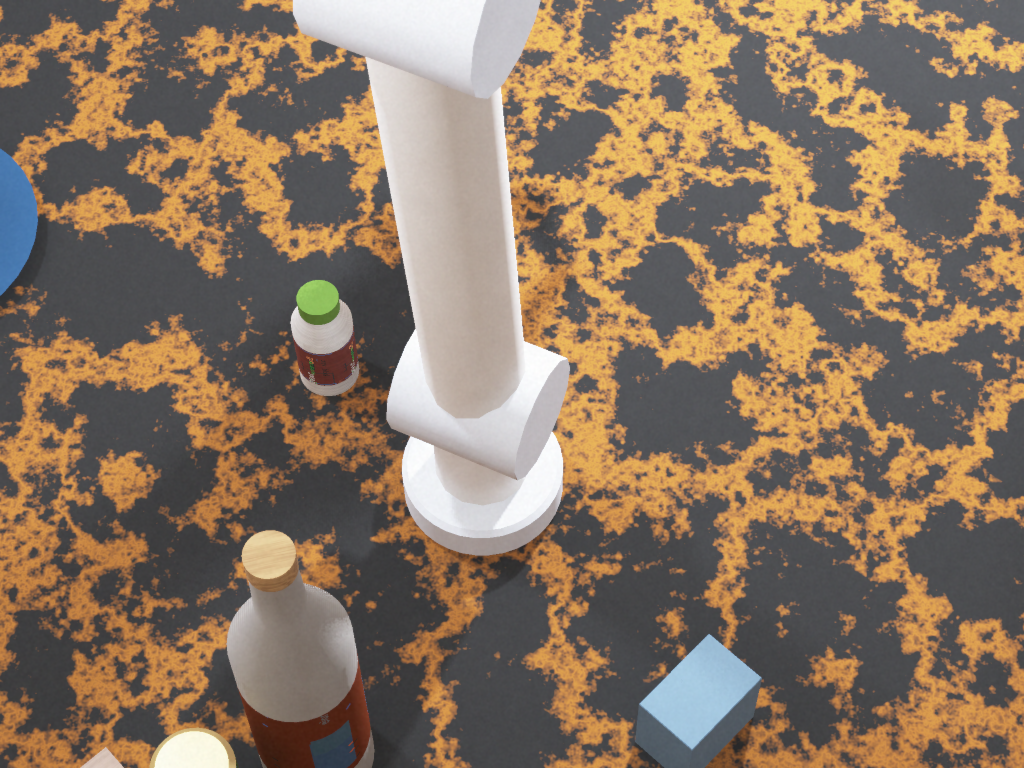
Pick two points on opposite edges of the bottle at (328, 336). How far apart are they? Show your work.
Physical size ≈ 4.2 cm
Endpoints: (294, 342), (353, 333)
Apparent size = √((353 - 294)² + (342 - 333)²) = 60 px
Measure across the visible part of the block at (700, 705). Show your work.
Physical size ≈ 9.1 cm
Endpoints: (652, 756), (742, 662)
Apparent size = √((742 - 652)² + (756 - 662)²) = 130 px
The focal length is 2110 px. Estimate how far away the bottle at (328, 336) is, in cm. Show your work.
Depth = focal length × physical size / apparent size = 2110 × 4.2 / 60 = 147.7 cm
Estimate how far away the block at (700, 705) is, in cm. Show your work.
Depth = focal length × physical size / apparent size = 2110 × 9.1 / 130 = 147.7 cm
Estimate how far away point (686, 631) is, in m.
1.47
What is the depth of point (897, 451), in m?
1.54
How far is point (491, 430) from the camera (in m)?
1.37
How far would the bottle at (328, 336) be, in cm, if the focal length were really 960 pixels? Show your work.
Depth = focal length × physical size / apparent size = 960 × 4.2 / 60 = 67.2 cm
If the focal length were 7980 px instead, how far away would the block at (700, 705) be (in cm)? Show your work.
Depth = focal length × physical size / apparent size = 7980 × 9.1 / 130 = 558.6 cm
